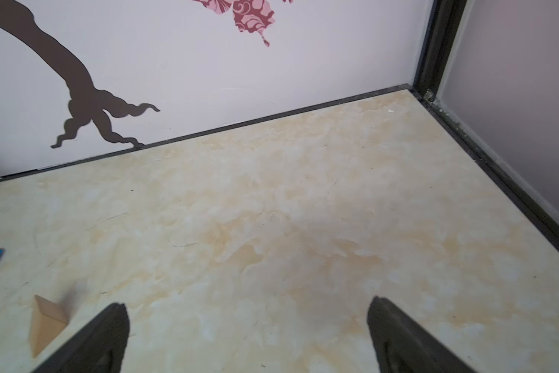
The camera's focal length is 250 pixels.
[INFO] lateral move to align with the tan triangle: Left 22.0 cm
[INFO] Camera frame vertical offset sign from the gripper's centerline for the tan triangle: Down
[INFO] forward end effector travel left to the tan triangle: 11.2 cm
